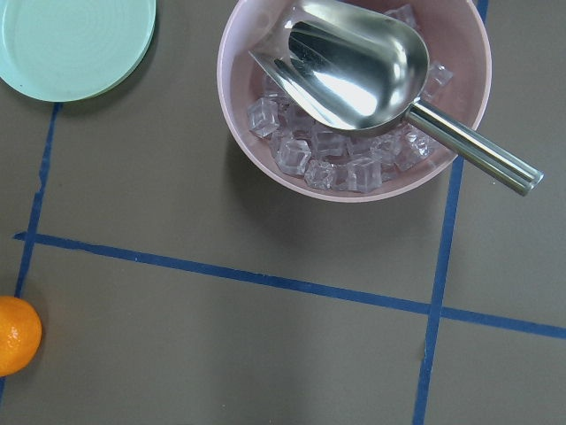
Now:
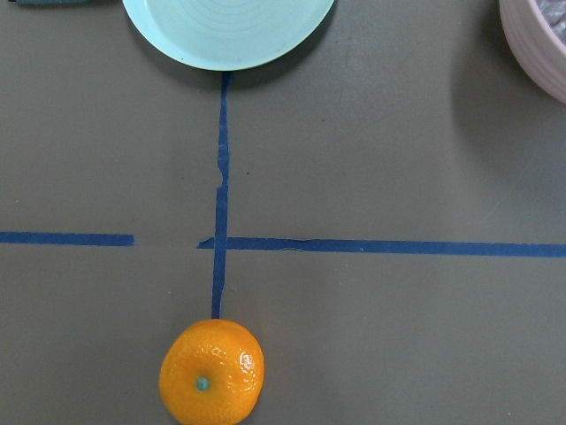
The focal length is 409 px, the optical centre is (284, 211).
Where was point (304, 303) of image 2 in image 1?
[85, 294]
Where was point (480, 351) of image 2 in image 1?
[211, 352]
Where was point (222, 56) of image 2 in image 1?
[54, 88]
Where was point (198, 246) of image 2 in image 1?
[13, 237]
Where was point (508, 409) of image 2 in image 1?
[223, 401]
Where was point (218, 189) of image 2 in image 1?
[36, 194]
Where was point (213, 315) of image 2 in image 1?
[16, 293]
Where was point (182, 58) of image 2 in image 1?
[21, 85]
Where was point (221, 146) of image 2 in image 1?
[44, 160]
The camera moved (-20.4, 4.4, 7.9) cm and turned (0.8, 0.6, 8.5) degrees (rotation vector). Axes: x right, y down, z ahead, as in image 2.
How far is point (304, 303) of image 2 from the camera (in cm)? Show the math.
Same point in image 1: (85, 294)
Lens distortion: small
With the camera's turn undone = (85, 294) rotated by (-0.8, -0.6, -8.5) degrees = (94, 329)
Parallax in x = 94 - 304 = -210 px
Pixels from centre = 94 - 284 = -190 px
Depth = (focal length · move right - pixels from centre · move ahead) / parallax = (409 · (-20.4) - (-190) · 7.9) / (-210) = (-8343.6 - (-1501)) / (-210) = -6842.6 / (-210) = 32.6 cm
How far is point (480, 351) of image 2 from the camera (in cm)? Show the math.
Same point in image 1: (211, 352)
Lens distortion: small
With the camera's turn undone = (211, 352) rotated by (-0.8, -0.6, -8.5) degrees = (228, 368)
Parallax in x = 228 - 480 = -252 px
Pixels from centre = 228 - 284 = -56 px
Depth = (focal length · move right - pixels from centre · move ahead) / parallax = (409 · (-20.4) - (-56) · 7.9) / (-252) = (-8343.6 - (-442.4)) / (-252) = -7901.2 / (-252) = 31.4 cm
